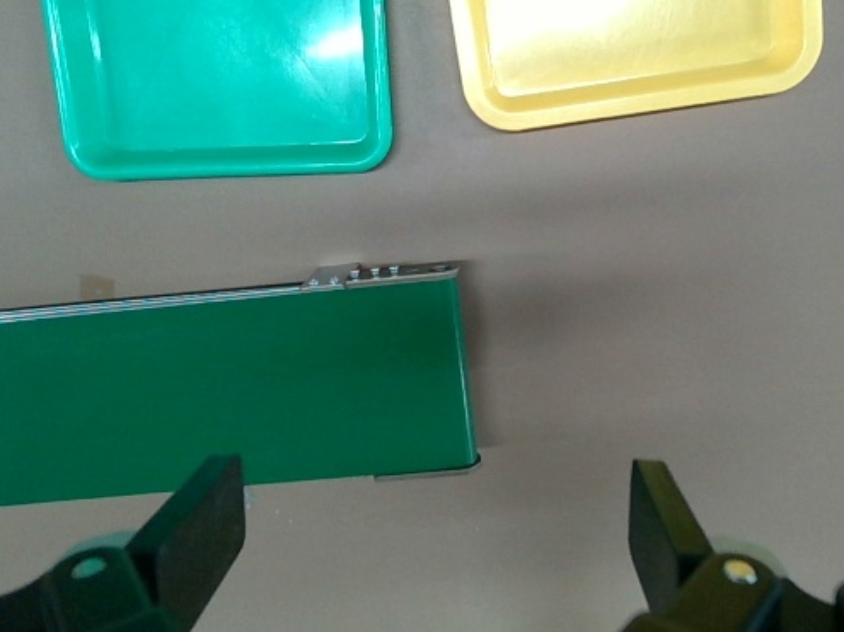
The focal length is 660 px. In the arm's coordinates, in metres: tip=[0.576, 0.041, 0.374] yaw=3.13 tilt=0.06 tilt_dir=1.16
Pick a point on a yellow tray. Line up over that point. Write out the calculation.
Yellow tray: at (636, 97)
Spot straight below the gripper: (479, 231)
Error right in the image ≈ 0.120 m
Error up in the image ≈ 0.105 m
Image right, in the arm's axes = (cos(yaw), sin(yaw)) = (cos(3.13), sin(3.13)) = (-1.000, 0.012)
Image up, in the arm's axes = (-sin(yaw), cos(yaw)) = (-0.012, -1.000)
Move = error right · image right + error up · image up = 0.120 · (-1.000, 0.012) + 0.105 · (-0.012, -1.000) = (-0.121, -0.104) m
Target = tip + move = (0.576, 0.041) + (-0.121, -0.104) = (0.455, -0.063) m
Length of the move = √((-0.121)² + (-0.104)²) = 0.160 m
Lined up to begin with (within 0.02 m)? 0.160 ≥ 0.02, so no
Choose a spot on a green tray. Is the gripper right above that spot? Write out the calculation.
Green tray: at (210, 149)
Spot straight below the gripper: (479, 231)
Error right in the image ≈ -0.214 m
Error up in the image ≈ 0.069 m
Image right, in the arm's axes = (cos(yaw), sin(yaw)) = (cos(3.13), sin(3.13)) = (-1.000, 0.012)
Image up, in the arm's axes = (-sin(yaw), cos(yaw)) = (-0.012, -1.000)
Move = error right · image right + error up · image up = -0.214 · (-1.000, 0.012) + 0.069 · (-0.012, -1.000) = (0.213, -0.072) m
Target = tip + move = (0.576, 0.041) + (0.213, -0.072) = (0.789, -0.031) m
Length of the move = √(0.213² + (-0.072)²) = 0.225 m
Lined up (within 0.02 m)? 0.225 ≥ 0.02, so no
